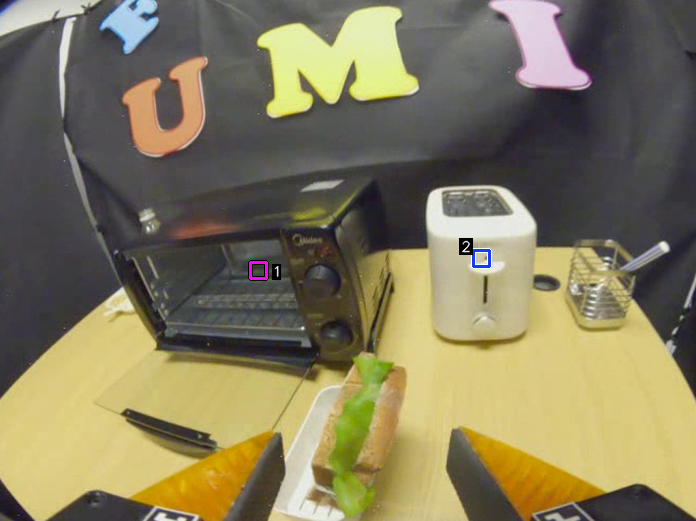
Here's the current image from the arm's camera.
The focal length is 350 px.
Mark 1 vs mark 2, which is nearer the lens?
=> mark 2
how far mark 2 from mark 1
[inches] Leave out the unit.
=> 15.1
